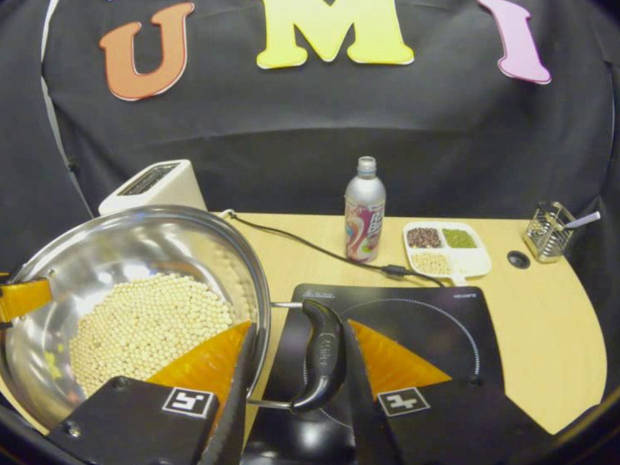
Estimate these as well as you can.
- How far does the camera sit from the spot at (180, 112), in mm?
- Approximately 561mm
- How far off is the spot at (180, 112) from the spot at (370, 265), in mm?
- Approximately 606mm
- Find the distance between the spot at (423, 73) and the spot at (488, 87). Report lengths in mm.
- Approximately 174mm
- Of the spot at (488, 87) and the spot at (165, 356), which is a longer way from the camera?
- The spot at (488, 87)
